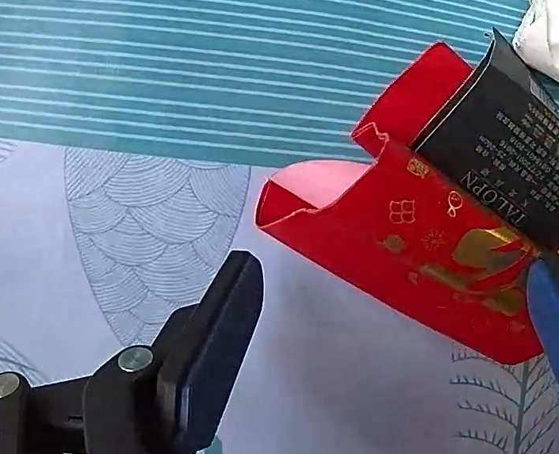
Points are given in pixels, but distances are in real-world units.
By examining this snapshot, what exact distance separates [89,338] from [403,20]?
14.8 centimetres

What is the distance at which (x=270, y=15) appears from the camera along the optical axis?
14.4 cm

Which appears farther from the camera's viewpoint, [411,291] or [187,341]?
[411,291]

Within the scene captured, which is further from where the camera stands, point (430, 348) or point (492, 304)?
point (430, 348)

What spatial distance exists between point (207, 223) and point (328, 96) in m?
0.055

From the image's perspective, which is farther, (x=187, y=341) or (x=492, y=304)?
(x=492, y=304)

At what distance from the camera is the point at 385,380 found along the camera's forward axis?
6.21 inches

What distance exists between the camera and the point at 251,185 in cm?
14.8

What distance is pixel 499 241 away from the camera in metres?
0.122

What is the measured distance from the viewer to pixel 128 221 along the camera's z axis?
14.5 cm

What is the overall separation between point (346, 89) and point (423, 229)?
0.055 metres

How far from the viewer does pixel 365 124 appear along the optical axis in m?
0.144

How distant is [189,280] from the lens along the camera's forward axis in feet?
0.488

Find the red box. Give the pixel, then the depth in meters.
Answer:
(412,239), 0.121 meters

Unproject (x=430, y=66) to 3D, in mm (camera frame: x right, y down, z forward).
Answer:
(46, -50, 139)

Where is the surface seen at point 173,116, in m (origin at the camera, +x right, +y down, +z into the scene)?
(-0.033, -0.032, 0.144)

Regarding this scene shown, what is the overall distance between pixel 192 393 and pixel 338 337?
3.39 inches

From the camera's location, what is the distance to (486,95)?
0.127 metres
